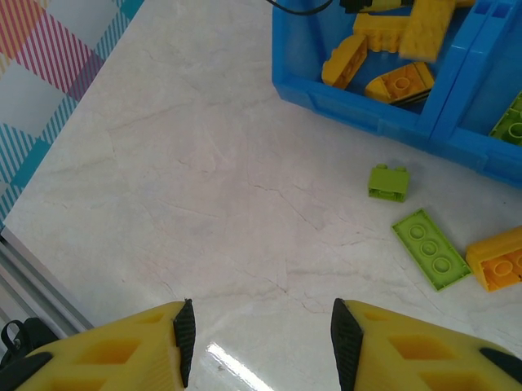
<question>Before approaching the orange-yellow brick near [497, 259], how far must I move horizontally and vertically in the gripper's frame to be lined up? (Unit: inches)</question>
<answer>6.9 inches right, 2.8 inches down.</answer>
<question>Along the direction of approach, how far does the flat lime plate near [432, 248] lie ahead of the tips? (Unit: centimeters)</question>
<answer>15.2 centimeters.</answer>
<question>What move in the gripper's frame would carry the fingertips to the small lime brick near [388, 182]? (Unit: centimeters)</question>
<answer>11.0 centimeters right, 3.7 centimeters down, 18.3 centimeters forward.</answer>
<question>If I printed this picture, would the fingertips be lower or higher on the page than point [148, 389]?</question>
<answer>Higher.</answer>
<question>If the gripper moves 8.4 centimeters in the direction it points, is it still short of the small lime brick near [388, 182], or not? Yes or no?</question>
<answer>Yes.</answer>
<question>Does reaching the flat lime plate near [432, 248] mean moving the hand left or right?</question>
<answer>Right.</answer>
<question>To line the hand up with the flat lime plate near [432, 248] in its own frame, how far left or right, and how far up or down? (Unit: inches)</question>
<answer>5.7 inches right, 3.3 inches down.</answer>
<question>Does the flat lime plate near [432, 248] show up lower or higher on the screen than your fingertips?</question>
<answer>Higher.</answer>
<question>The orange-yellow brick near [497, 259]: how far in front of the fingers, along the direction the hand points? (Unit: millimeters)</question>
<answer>121 millimeters.</answer>
